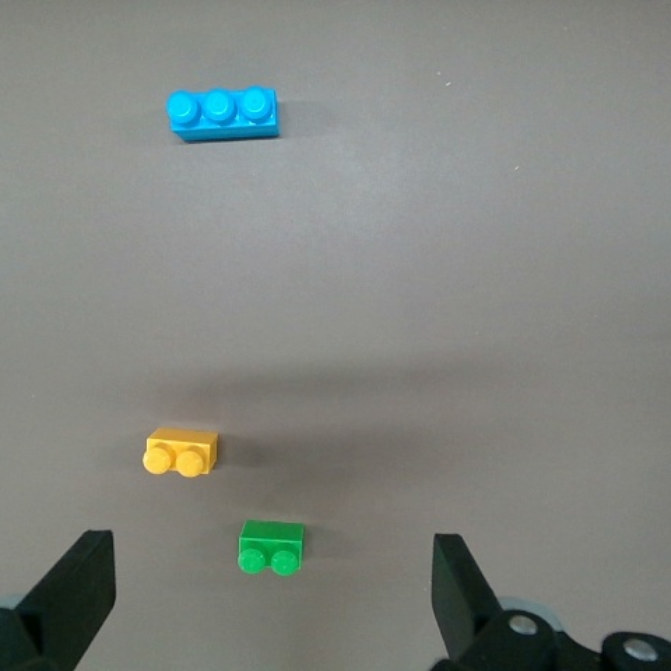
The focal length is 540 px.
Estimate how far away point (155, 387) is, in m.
0.551
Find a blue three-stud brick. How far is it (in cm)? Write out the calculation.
Location: (214, 115)
Edge pixels: (170, 117), (276, 110)
Apparent size = sqrt((276 - 170)^2 + (117 - 110)^2) = 106 px
True size: about 9.1 cm
Depth = focal length * true size / apparent size = 540 * 9.1 / 106 = 46.4 cm
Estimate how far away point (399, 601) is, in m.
0.580
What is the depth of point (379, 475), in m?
0.558
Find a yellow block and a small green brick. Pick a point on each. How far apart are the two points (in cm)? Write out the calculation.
Yellow block: at (183, 450), depth: about 51.7 cm
Small green brick: at (267, 544), depth: about 53.3 cm
Gap in the image plane: about 12.4 cm
Depth gap = 53.3 - 51.7 = 1.6 cm
Distance = sqrt(gap in the image plane^2 + depth gap^2) = sqrt(12.4^2 + 1.6^2) = 12.5 cm
